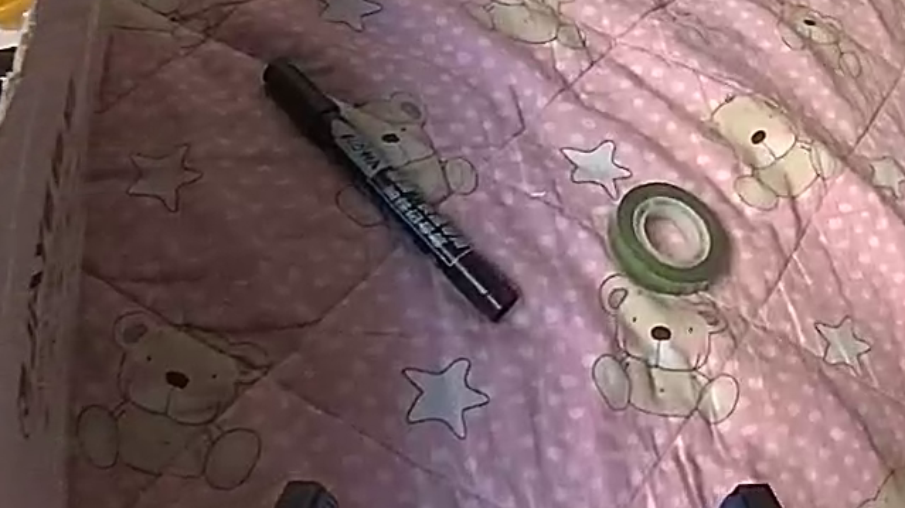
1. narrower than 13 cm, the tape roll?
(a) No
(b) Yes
b
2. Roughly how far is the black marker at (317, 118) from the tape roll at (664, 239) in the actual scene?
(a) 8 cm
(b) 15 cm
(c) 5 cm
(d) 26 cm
b
